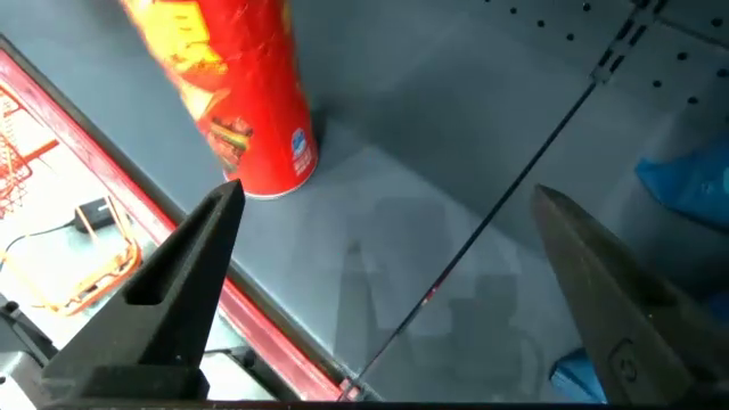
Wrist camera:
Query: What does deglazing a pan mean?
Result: Loosening browned bits with liquid
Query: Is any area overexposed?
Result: Yes, the lower left
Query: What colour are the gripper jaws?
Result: Black
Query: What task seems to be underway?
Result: Possibly picking up the red can
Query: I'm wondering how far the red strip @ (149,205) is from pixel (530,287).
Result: 257 millimetres
